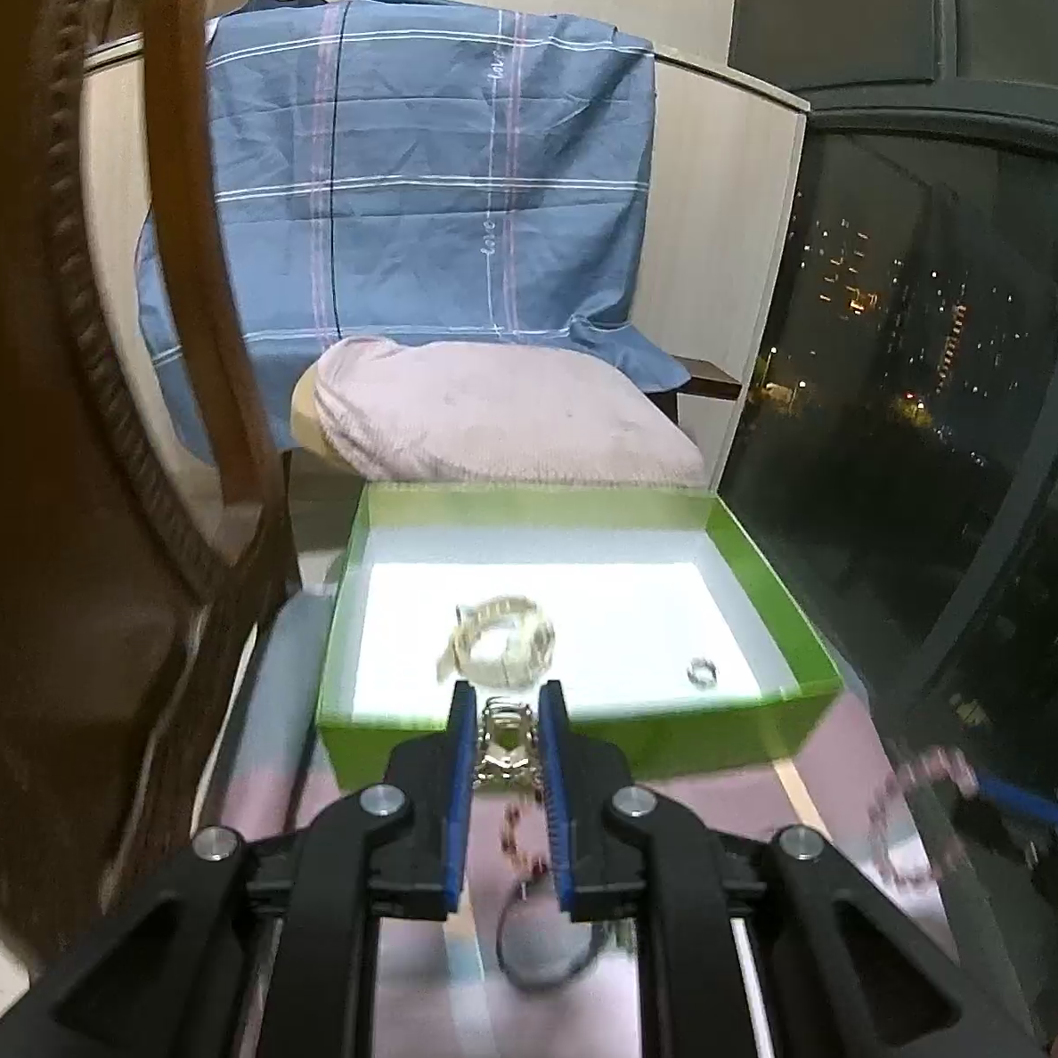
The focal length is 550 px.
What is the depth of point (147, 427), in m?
0.184
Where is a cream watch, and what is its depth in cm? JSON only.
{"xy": [504, 642], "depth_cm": 34.3}
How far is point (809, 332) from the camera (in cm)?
99.0
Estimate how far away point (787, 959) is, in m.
0.051
